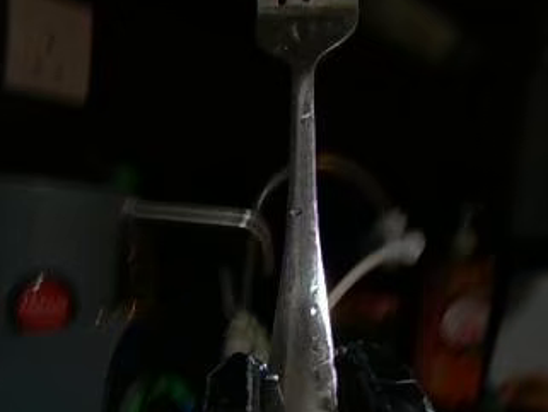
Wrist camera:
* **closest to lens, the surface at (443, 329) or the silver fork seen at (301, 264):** silver fork seen at (301, 264)
